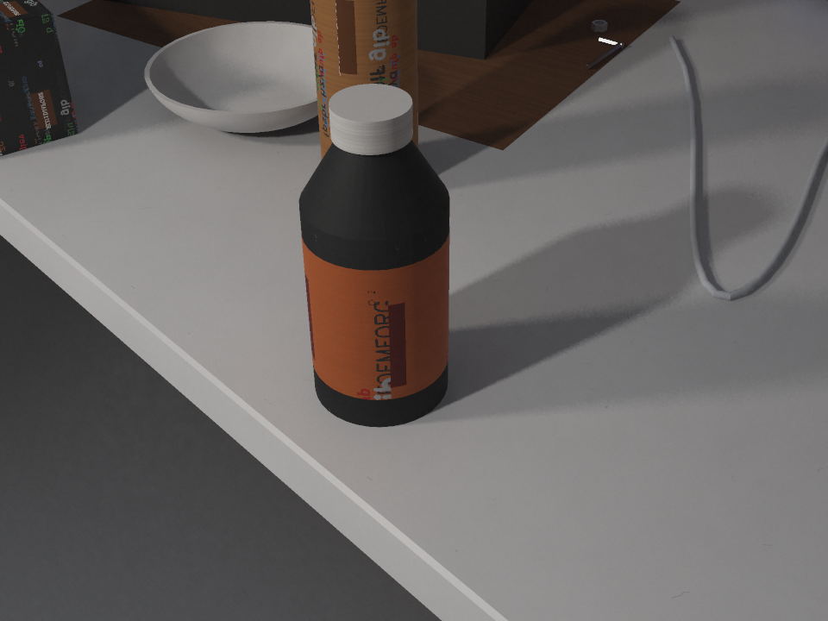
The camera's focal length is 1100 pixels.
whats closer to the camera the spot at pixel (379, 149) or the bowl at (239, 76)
spot at pixel (379, 149)
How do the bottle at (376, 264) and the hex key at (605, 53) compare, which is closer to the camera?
bottle
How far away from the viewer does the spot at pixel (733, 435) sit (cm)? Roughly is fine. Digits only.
45
